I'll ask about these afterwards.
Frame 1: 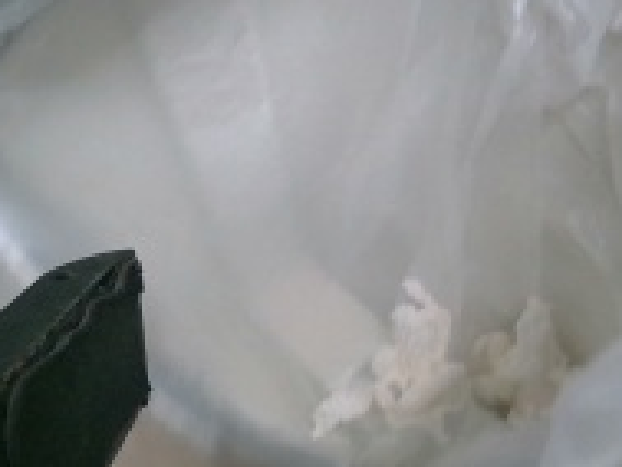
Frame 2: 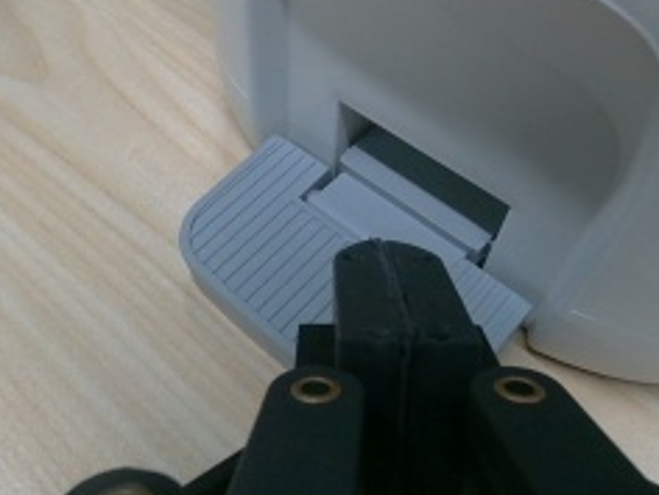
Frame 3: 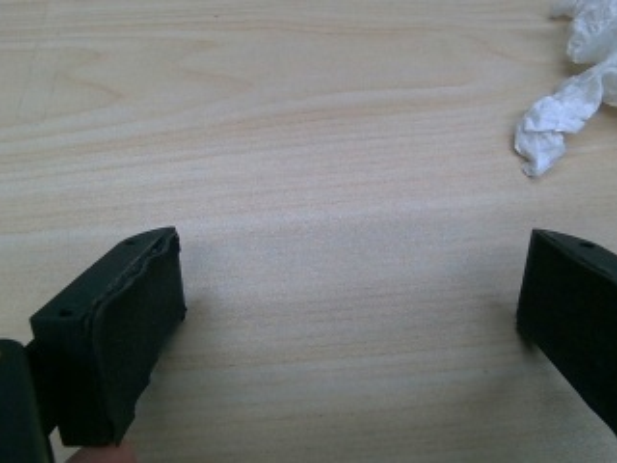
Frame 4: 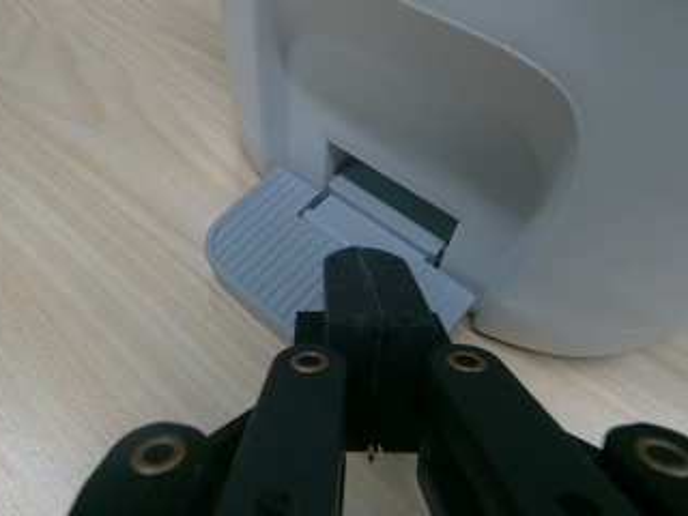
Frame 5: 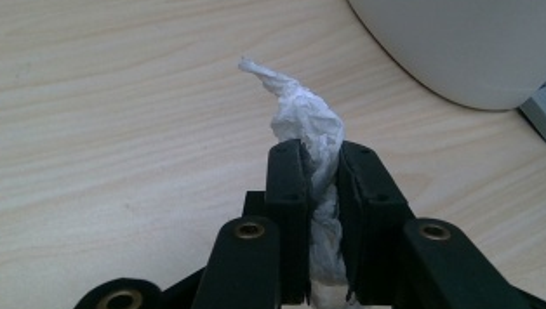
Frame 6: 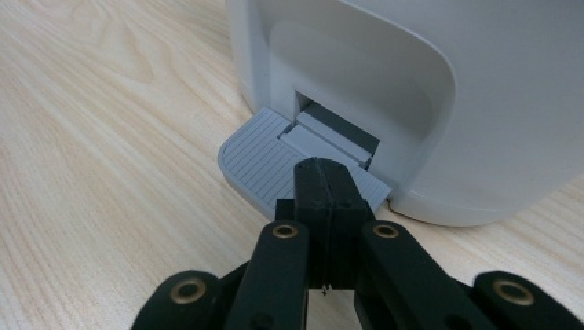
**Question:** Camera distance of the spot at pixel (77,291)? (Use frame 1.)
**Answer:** 87 millimeters

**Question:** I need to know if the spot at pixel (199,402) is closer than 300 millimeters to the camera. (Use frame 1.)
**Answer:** yes

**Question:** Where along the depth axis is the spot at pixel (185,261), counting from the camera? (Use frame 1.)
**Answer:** 290 millimeters

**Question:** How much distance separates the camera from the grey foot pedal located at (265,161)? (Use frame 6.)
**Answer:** 124 millimeters

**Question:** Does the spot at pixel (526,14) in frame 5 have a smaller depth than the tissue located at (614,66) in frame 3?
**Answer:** no

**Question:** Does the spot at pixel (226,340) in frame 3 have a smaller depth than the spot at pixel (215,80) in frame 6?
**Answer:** yes

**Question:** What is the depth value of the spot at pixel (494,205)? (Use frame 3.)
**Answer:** 115 millimeters

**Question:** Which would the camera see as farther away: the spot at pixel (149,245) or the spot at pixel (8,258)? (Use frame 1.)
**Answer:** the spot at pixel (149,245)

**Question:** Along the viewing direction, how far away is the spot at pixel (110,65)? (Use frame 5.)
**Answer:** 230 millimeters

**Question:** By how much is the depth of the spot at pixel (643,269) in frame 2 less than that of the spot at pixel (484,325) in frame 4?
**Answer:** 28 millimeters

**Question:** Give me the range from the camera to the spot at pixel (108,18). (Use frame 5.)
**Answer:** 254 millimeters

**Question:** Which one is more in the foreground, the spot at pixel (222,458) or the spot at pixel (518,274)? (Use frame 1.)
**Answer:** the spot at pixel (222,458)

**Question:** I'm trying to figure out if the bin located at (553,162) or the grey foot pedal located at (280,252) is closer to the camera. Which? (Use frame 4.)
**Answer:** the bin

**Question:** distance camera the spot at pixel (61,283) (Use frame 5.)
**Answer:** 159 millimeters

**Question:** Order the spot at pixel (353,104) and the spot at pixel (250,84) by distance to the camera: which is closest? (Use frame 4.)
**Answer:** the spot at pixel (353,104)

